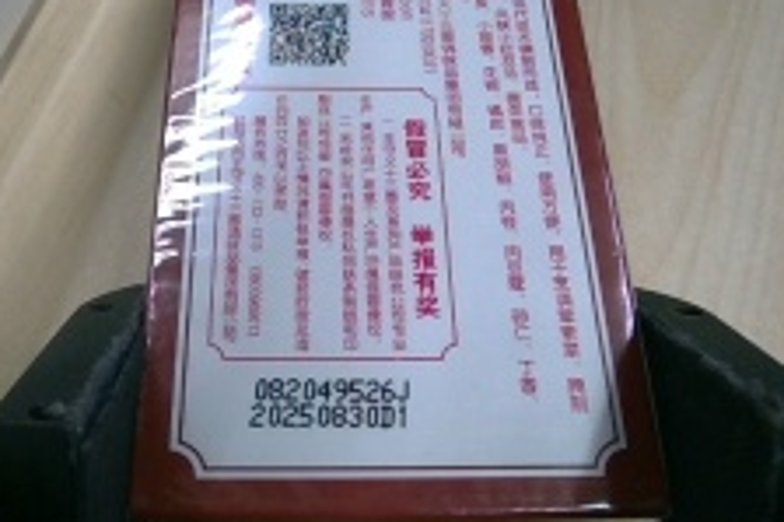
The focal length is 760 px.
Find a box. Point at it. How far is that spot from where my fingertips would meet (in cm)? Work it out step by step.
Where the fingertips would meet: at (387, 334), depth ≈ 11.2 cm
Box: at (397, 383), depth ≈ 7.6 cm
Ahead = object depth - fingertip depth = 7.6 - 11.2 = -3.6 cm
Right of the fingertips ≈ -0.2 cm
Down from the fingertips ≈ 0.3 cm
Total distance = sqrt(ahead^2 + right^2 + down^2) = sqrt((-3.6)^2 + (-0.2)^2 + 0.3^2) = 3.6 cm
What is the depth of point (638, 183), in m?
0.148
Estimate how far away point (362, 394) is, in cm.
7.5
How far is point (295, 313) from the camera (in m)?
0.079
